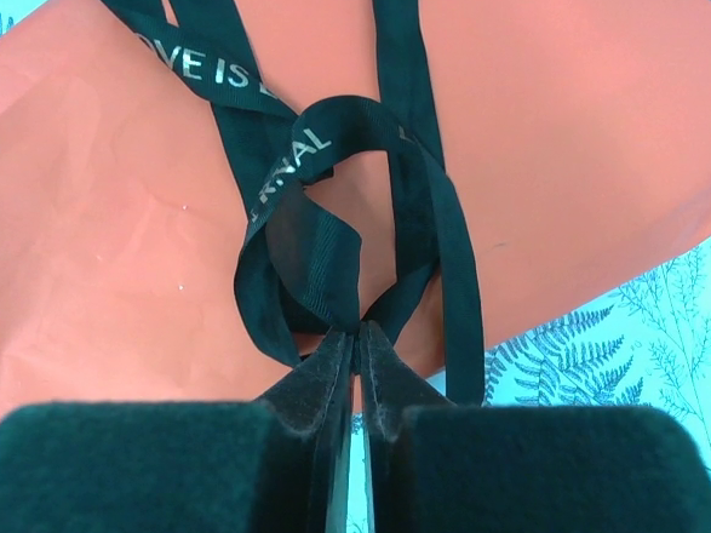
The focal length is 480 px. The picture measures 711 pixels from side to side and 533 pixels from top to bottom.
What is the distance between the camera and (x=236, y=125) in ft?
0.626

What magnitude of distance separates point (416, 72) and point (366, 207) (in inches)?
2.60

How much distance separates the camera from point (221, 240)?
0.192 m

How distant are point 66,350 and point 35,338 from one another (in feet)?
0.036

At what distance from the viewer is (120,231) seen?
0.182 metres

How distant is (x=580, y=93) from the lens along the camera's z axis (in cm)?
21.8

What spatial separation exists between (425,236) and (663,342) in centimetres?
17.9

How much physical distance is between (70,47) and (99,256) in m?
0.079

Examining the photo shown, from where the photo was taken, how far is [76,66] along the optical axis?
179mm

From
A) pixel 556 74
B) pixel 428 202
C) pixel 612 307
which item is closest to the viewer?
pixel 428 202

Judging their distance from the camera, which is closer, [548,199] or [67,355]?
[67,355]

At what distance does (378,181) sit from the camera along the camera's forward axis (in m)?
0.200

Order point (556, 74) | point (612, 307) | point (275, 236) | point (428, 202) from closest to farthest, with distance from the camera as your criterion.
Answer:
point (275, 236)
point (428, 202)
point (556, 74)
point (612, 307)

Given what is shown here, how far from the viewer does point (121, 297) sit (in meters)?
0.181

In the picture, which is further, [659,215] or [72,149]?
[659,215]

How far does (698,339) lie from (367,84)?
24.5 cm

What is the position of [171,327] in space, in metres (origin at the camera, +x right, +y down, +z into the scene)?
(-0.072, 0.024, 0.186)

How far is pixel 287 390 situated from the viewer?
0.088 metres

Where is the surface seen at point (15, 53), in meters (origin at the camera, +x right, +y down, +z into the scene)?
(-0.127, -0.079, 0.178)

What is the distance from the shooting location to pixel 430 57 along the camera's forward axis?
21.1 cm

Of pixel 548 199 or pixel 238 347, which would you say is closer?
pixel 238 347

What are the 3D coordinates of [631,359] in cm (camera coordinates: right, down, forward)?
(15.7, 5.3, 26.7)

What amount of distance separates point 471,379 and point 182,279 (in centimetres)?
12.0
